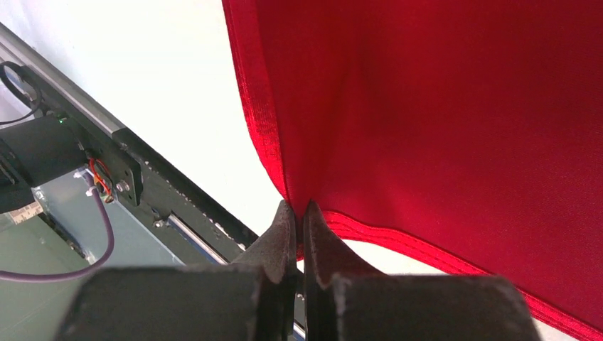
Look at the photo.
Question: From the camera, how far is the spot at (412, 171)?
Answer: The camera is 14.2 centimetres from the spot at (412, 171).

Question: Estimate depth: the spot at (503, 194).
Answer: I'd estimate 12.5 centimetres.

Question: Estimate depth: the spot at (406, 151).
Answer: Maybe 13.8 centimetres.

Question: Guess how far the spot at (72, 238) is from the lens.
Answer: Roughly 70.7 centimetres.

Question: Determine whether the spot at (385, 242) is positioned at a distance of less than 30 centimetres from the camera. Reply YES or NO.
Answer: YES

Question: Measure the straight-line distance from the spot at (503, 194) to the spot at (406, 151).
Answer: approx 4.2 centimetres

